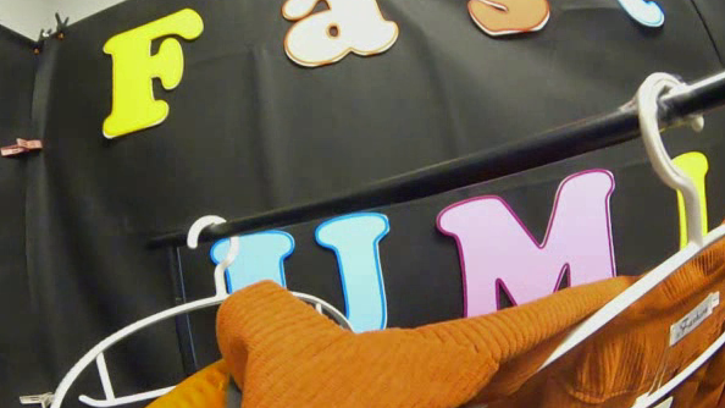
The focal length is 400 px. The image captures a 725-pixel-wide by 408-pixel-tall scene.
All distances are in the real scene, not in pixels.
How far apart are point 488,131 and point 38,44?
1.321m

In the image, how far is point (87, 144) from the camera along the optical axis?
726mm

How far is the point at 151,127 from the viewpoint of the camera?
72.0 centimetres

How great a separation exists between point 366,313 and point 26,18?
211.4 centimetres

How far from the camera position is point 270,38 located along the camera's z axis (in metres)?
0.740

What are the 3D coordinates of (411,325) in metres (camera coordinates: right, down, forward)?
(0.091, 0.226, 0.621)

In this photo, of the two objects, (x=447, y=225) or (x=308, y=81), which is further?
(x=308, y=81)

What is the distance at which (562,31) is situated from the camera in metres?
0.680

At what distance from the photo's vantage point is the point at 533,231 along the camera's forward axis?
2.005 ft

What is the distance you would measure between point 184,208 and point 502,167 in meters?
0.636

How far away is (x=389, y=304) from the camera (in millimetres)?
628

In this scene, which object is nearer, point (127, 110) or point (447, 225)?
point (447, 225)

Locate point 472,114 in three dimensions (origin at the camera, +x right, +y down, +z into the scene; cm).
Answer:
(20.8, -17.6, 67.7)

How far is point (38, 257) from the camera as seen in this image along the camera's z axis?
26.06 inches

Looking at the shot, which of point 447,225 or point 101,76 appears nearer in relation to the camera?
point 447,225

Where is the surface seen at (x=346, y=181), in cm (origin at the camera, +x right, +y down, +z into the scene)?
(-2.8, -4.4, 67.5)

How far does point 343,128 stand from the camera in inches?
27.20

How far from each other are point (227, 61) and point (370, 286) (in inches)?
22.96

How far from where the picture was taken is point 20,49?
0.741 m

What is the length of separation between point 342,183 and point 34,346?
0.787 metres

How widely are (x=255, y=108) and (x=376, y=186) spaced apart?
544mm
